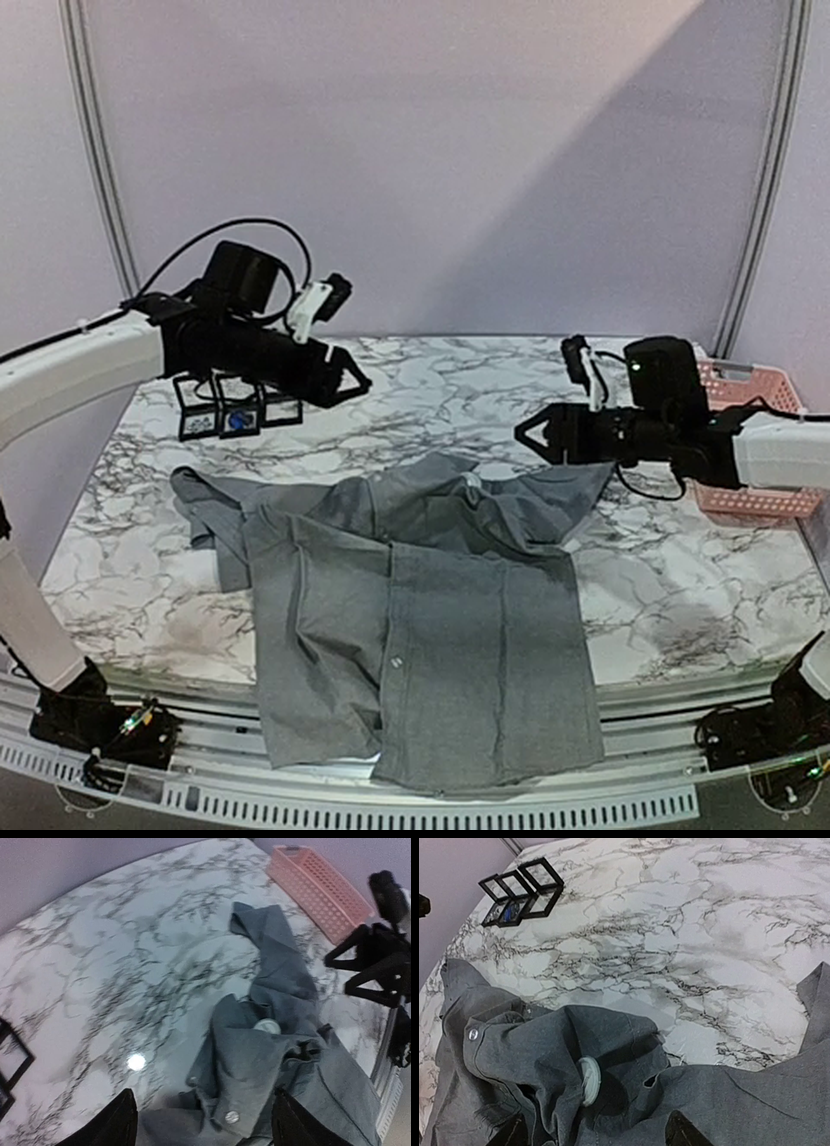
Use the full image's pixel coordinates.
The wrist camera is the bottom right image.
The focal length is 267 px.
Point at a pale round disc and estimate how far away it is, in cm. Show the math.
Location: (590, 1079)
Endpoints: (589, 1056), (592, 1104)
Apparent span = √((592 - 589)² + (1104 - 1056)²) = 48 px
True span ≈ 3.8 cm
Distance = focal length × true span / apparent span = 267 × 3.8 / 48 = 21.1 cm
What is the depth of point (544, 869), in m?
0.561
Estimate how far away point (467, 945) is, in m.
0.566
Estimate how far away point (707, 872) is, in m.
0.318
